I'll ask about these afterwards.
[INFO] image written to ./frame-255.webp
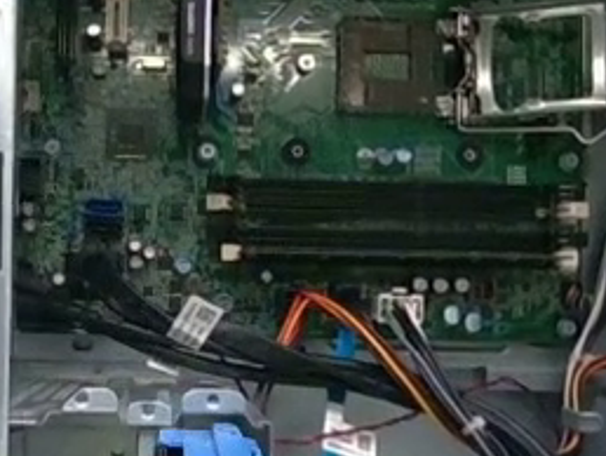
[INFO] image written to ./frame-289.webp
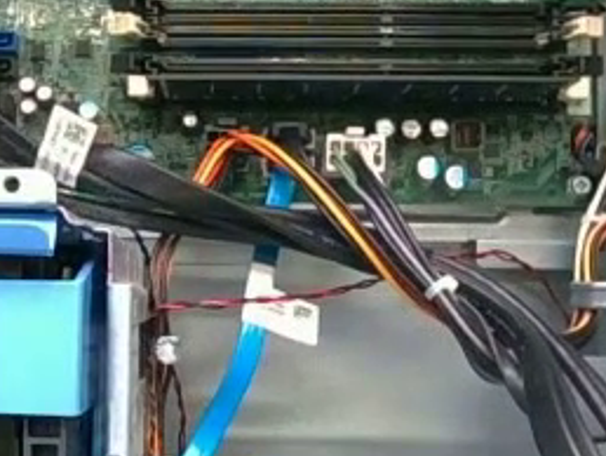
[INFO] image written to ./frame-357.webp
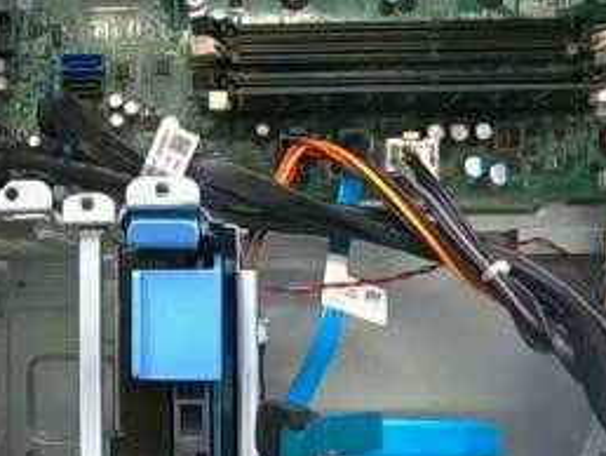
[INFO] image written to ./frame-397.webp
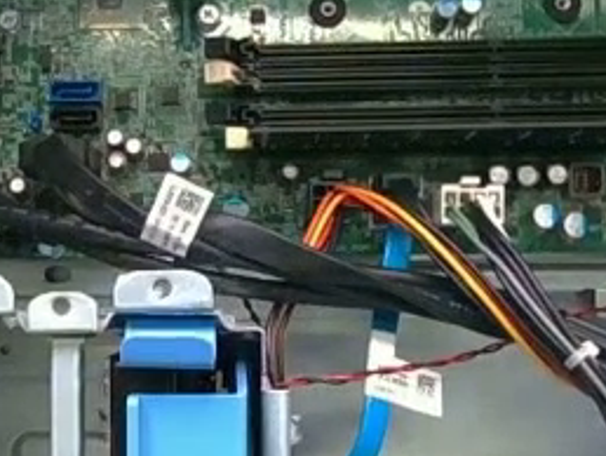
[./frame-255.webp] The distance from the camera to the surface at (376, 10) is 16.6 inches.
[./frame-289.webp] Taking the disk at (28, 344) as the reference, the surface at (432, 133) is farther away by 5.7 inches.
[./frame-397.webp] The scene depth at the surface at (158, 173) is 12.0 inches.
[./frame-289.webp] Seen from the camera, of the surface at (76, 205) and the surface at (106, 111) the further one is the surface at (106, 111).
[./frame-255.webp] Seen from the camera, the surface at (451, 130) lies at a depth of 16.7 inches.
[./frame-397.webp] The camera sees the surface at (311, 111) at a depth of 12.0 inches.
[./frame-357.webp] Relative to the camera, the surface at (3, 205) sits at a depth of 8.5 inches.
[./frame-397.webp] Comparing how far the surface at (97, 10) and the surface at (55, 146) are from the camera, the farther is the surface at (97, 10).
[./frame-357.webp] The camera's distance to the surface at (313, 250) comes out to 15.0 inches.
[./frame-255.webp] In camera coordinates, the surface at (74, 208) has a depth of 15.5 inches.
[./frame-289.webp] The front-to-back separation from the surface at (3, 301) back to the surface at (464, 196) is 6.1 inches.
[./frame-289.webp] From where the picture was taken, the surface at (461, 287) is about 10.9 inches away.
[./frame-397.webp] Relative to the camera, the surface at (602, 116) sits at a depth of 12.3 inches.
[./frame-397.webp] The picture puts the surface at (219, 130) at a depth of 12.1 inches.
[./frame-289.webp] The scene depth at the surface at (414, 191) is 13.0 inches.
